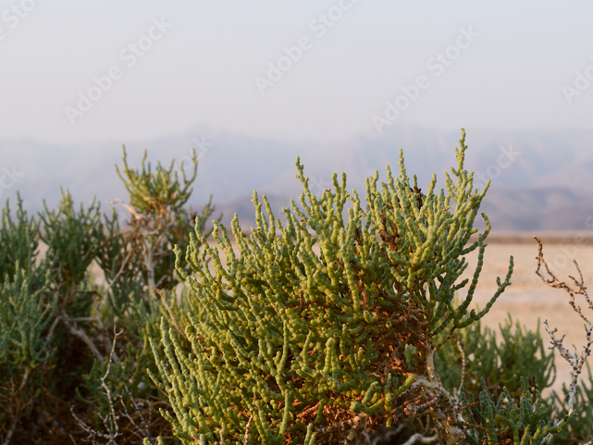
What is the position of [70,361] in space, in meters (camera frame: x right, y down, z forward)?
(-1.69, 1.04, 5.49)

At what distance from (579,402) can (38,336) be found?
3797 mm

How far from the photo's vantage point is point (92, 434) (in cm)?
426

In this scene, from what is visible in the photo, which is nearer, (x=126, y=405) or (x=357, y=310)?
(x=357, y=310)

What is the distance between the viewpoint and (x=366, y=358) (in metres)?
2.82

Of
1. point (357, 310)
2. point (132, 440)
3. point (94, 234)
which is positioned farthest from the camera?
point (94, 234)

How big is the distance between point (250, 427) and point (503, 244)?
1749 inches

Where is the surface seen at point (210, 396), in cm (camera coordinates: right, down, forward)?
(-35, 70, 290)

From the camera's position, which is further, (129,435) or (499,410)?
(129,435)

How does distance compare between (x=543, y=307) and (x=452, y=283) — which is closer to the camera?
(x=452, y=283)

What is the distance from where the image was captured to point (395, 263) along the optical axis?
113 inches

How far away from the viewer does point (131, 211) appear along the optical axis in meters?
5.79

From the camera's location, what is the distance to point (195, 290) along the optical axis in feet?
10.0

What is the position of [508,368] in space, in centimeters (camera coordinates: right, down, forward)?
(161, 111, 525)

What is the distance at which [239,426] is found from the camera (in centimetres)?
287

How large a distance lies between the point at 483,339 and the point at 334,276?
2722 millimetres

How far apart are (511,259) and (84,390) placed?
12.3ft

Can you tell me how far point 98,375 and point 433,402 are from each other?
107 inches

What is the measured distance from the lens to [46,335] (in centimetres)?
544

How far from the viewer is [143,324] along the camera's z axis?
4.97m

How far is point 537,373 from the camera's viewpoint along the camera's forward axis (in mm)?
5116

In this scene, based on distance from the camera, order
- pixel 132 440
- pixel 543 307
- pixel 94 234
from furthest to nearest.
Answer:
pixel 543 307, pixel 94 234, pixel 132 440

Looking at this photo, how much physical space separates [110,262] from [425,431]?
10.1ft
